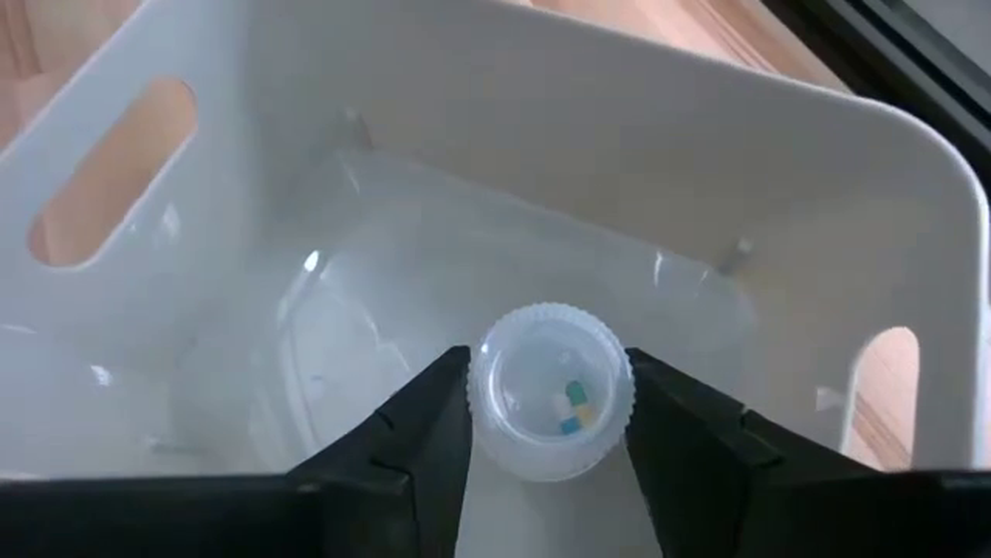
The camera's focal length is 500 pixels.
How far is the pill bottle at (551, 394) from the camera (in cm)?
9.0
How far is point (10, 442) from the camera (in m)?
0.111
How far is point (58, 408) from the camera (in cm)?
12.6
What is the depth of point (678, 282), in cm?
17.2
